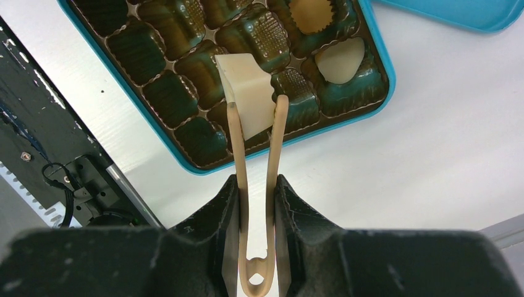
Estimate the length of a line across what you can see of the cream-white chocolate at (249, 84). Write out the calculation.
Actual size ≈ 3.2 cm
Edges: (238, 53), (265, 128)
Size in pixels = √((265 − 238)² + (128 − 53)²) = 80 px
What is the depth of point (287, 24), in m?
0.215
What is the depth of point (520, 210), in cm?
31.2
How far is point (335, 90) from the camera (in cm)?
23.6
